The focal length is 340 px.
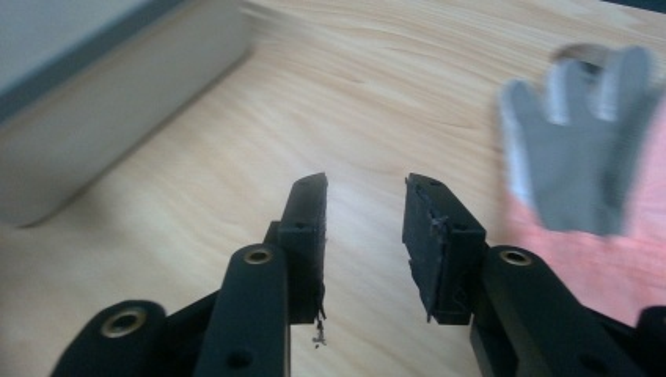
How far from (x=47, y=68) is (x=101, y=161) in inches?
2.99

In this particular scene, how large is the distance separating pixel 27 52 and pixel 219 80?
19.7 cm

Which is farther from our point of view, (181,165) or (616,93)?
(181,165)

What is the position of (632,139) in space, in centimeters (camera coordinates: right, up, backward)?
(15.3, 2.5, -17.3)

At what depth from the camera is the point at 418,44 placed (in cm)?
29.8

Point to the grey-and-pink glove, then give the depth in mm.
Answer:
(580, 157), 176 mm

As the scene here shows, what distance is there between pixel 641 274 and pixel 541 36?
0.222m

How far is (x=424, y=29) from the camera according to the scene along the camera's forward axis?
0.309 metres

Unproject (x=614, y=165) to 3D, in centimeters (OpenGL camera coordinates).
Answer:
(14.1, 1.1, -16.9)

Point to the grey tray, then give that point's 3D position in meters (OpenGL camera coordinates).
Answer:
(118,101), at (-0.151, 0.061, -0.240)

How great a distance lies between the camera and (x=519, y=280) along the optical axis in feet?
0.210

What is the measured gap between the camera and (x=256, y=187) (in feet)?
0.780

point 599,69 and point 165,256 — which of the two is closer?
point 165,256

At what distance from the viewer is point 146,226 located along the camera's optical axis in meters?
0.232

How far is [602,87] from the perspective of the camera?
0.211 meters

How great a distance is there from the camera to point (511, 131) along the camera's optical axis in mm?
207

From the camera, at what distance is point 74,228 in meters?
0.238

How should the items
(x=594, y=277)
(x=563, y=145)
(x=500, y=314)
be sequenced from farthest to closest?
(x=563, y=145) > (x=594, y=277) > (x=500, y=314)

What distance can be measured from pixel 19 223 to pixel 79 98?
101 millimetres
